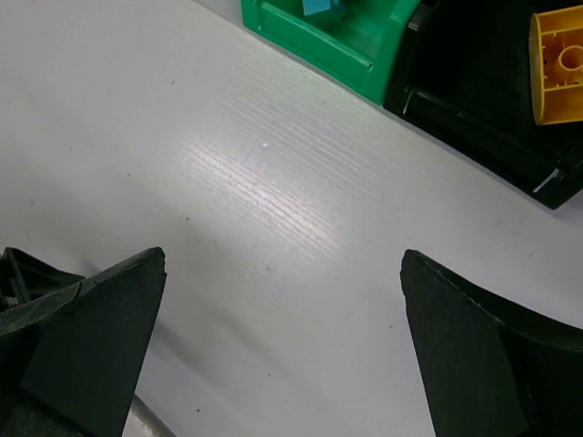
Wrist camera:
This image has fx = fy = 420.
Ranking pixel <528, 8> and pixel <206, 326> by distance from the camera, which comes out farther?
Pixel <206, 326>.
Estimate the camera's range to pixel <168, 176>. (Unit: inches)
15.0 inches.
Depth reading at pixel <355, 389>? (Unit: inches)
12.8 inches.
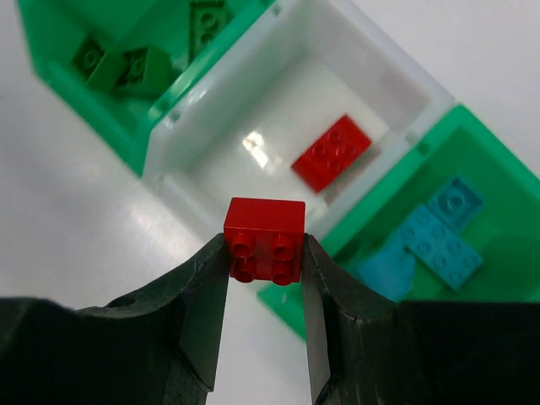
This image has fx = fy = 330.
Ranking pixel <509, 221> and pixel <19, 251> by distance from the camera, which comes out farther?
Pixel <19, 251>.
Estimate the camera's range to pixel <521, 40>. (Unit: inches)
10.6 inches.
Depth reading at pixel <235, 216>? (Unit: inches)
5.2 inches.
